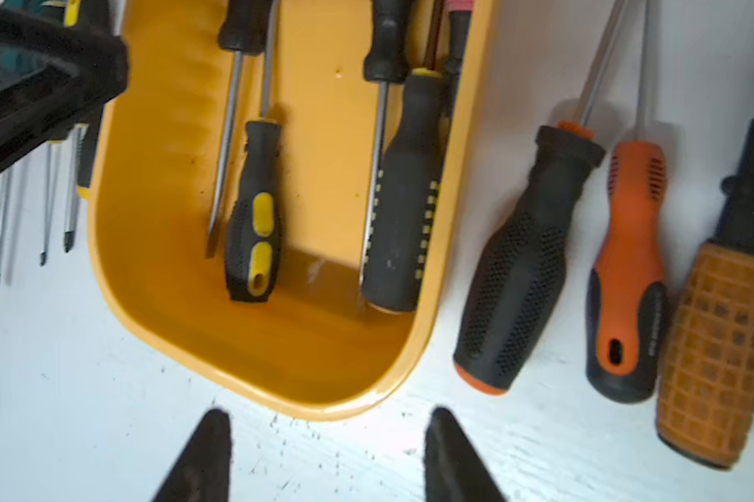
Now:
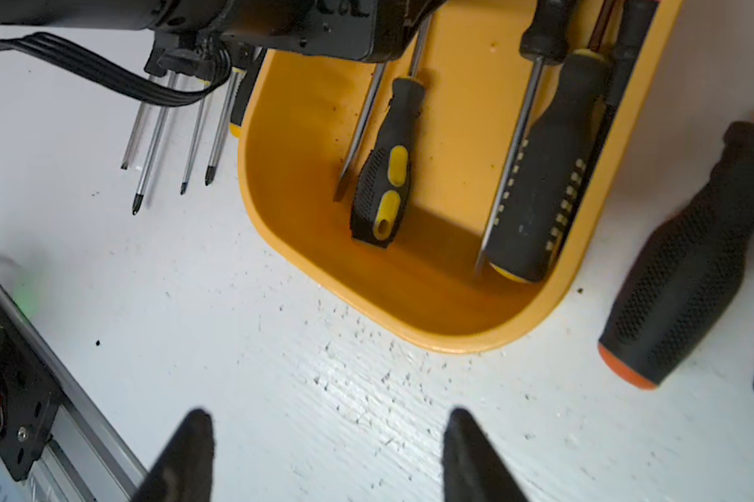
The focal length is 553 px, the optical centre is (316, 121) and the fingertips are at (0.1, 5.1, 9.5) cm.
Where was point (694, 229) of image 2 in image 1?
[518, 238]
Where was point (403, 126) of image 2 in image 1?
[262, 171]
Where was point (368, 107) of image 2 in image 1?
[225, 155]
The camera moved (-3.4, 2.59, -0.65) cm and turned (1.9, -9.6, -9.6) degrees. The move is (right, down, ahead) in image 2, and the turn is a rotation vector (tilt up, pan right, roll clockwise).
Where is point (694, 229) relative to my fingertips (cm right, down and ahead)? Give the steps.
Same point in image 1: (518, 238)
Lens distortion: small
With the camera's turn undone = (518, 238) rotated by (-1.9, 9.6, 9.6) degrees = (606, 310)
Shift in x = 606 − 694 = -88 px
Pixels from centre = 606 − 316 = 290 px
Depth = (focal length × move right − pixels from centre × move ahead) / shift = (553 × (-3.4) − 290 × (-0.65)) / (-88) = (-1880.2 − (-188.5)) / (-88) = -1691.7 / (-88) = 19.2 cm
Right of the camera ≈ 13.1 cm
Down from the camera ≈ 3.5 cm
Offset = (right, down, depth) − fingertips = (13.1, 3.5, 19.2) − (0.1, 5.1, 9.5) = (13.0, -1.6, 9.7) cm
Would closing now pinch that exact spot? no
